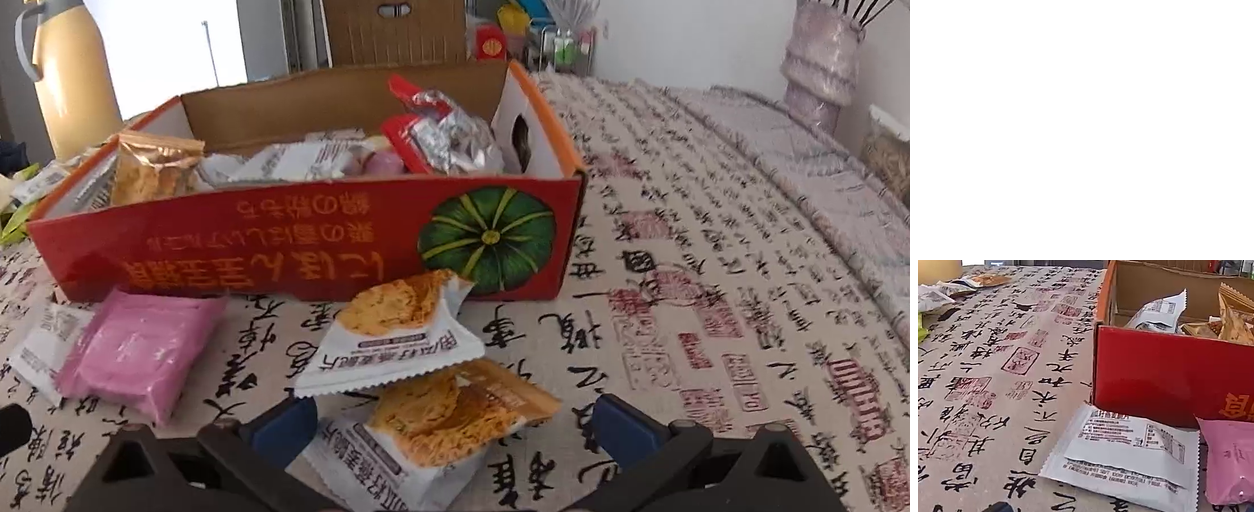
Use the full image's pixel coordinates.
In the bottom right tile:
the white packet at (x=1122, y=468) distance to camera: 19.6 centimetres
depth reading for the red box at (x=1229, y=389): 22.8 centimetres
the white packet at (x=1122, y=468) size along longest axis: 8.2 centimetres
